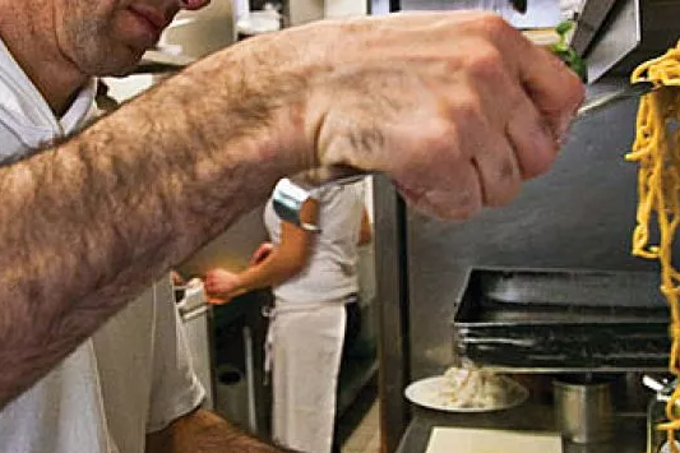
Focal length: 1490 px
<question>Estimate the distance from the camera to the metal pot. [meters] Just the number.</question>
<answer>2.95</answer>
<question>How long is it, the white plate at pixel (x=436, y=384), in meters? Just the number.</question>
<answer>0.27</answer>
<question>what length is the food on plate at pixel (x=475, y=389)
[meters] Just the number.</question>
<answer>0.17</answer>
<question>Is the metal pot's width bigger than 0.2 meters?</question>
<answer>No</answer>
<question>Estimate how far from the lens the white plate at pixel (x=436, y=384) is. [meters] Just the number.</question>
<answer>3.31</answer>
